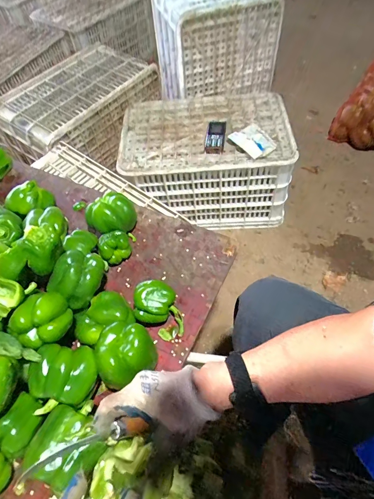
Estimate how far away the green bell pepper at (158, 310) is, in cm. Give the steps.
Opposite edges: (138, 284), (181, 336)
Actual size ≈ 11.7 cm
Size in pixels = √((181 − 138)² + (336 − 284)²) = 67 px
Focal length ≈ 320 px
Distance from the camera = focal length × actual size ÷ size in pixels = 320 × 11.7 ÷ 67 = 55.9 cm
